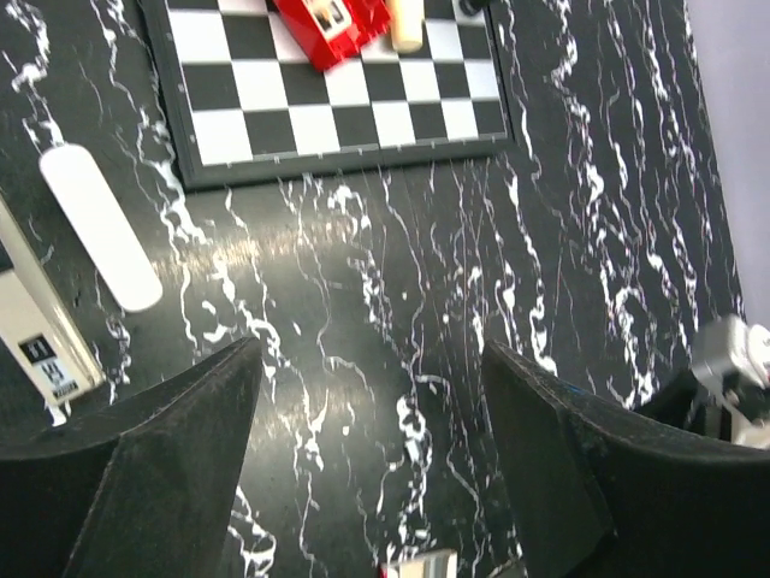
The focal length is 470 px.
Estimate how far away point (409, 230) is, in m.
0.428
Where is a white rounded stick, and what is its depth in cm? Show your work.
Position in the image: (70, 171)
Edge pixels: (56, 147), (148, 307)
Span in pixels = sqrt((148 - 56)^2 + (307 - 147)^2) = 185 px
Actual span ≈ 10.6 cm
Distance = focal length * actual span / span in pixels = 470 * 10.6 / 185 = 26.9 cm
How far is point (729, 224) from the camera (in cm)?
66.7
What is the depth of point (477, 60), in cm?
44.1
